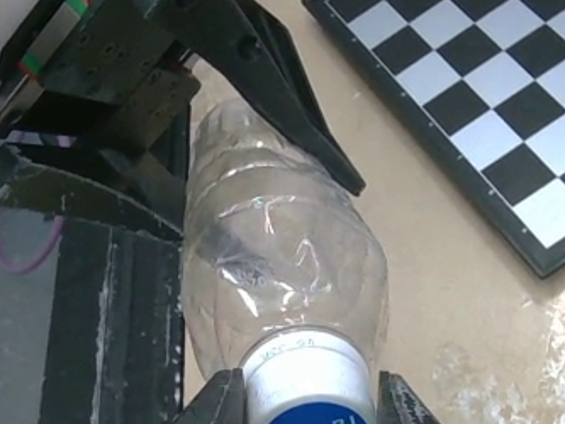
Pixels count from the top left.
Prompt: Does the bottle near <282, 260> fall inside a 2 cm radius around the gripper's fingertips? Return JSON.
Response: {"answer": false}

Prompt: i want the white cap near <309, 379> where the bottle near <282, 260> is. how far left/right, up/down and forward/back in camera terms? (Unit: centimeters) Use signs: + is right and down and forward. Return JSON.
Response: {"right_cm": -0.7, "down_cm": -2.7, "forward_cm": 3.0}

